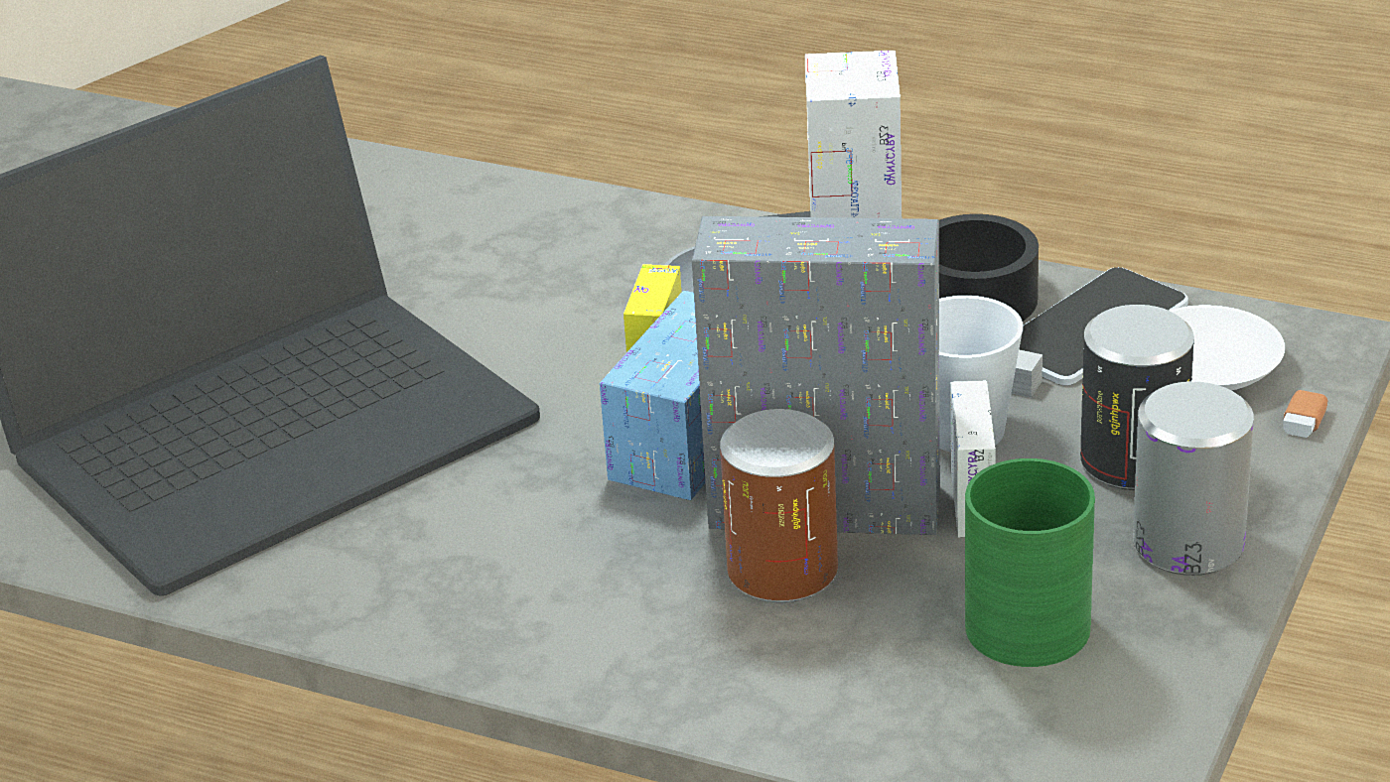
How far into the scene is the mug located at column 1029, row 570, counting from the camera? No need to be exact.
I'd say 1.7 metres.
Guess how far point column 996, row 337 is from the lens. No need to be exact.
2.0 metres or so.
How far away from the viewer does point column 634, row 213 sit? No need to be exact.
It's about 2.3 metres away.
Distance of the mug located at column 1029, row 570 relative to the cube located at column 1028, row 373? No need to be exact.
Roughly 0.3 metres in a straight line.
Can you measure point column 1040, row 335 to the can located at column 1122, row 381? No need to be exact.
My estimate is 0.2 metres.
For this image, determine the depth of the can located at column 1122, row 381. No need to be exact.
Depth: 1.9 metres.
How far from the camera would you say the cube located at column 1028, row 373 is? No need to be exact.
2.0 metres.
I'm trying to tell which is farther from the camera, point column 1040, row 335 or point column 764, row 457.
I think point column 1040, row 335.
